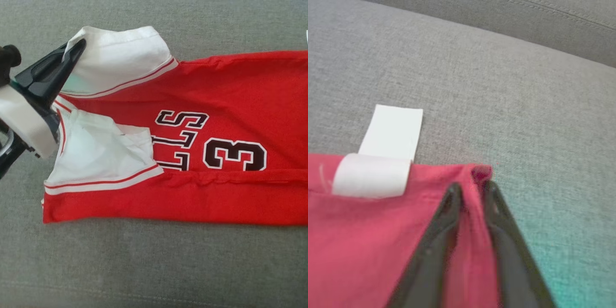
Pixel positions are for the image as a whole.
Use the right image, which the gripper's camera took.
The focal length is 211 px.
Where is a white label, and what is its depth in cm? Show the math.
Pixel: (384, 149)
Edges: (368, 128), (419, 135)
Size in the image = √((419 - 368)² + (135 - 128)²) = 51 px
Physical size ≈ 2.6 cm
Depth = focal length · physical size / size in the image = 211 · 2.6 / 51 = 10.8 cm
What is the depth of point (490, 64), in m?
0.149
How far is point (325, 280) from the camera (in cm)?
7.4
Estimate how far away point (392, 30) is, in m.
0.148
